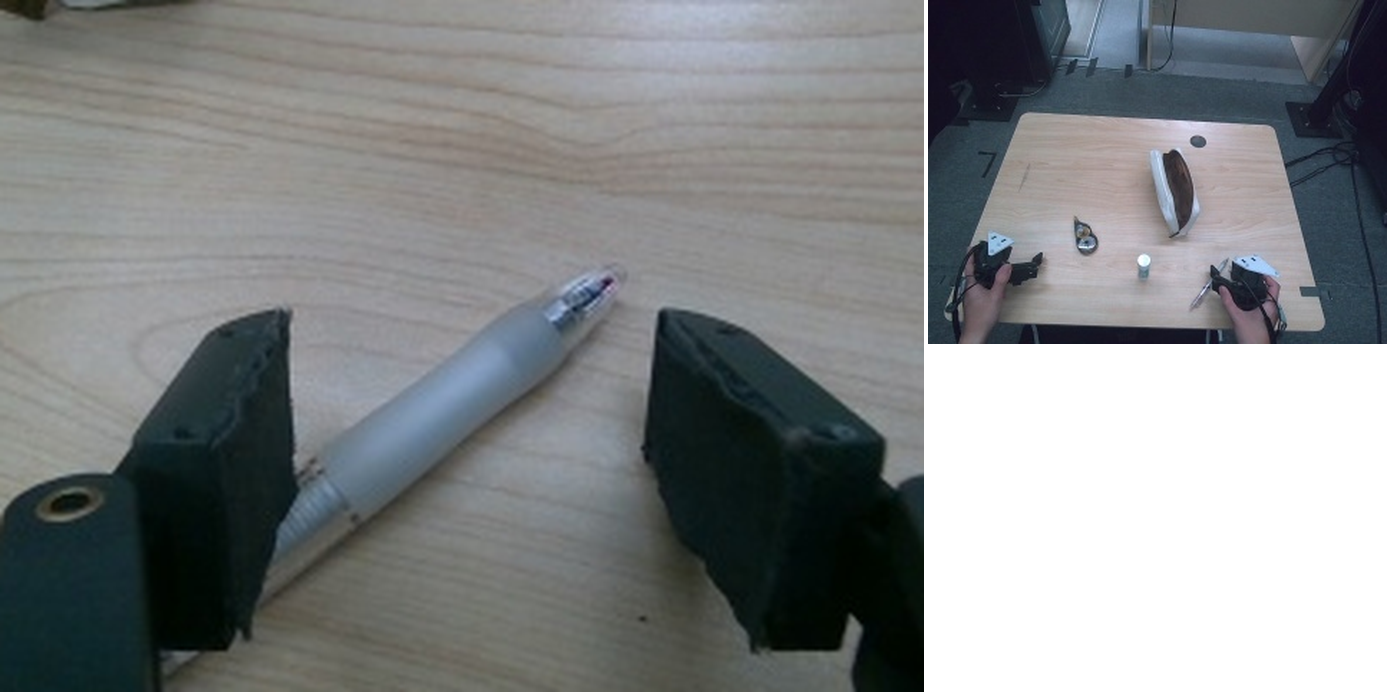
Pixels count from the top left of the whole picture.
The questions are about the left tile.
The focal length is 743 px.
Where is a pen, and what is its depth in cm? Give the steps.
Position in the image: (442, 407)
Edges: (402, 393), (448, 452)
Span in the image = √((448 − 402)² + (452 − 393)²) = 75 px
True span ≈ 1.1 cm
Distance = focal length × true span / span in the image = 743 × 1.1 / 75 = 10.9 cm
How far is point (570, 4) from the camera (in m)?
0.152
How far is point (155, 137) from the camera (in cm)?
14.8
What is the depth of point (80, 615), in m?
0.054
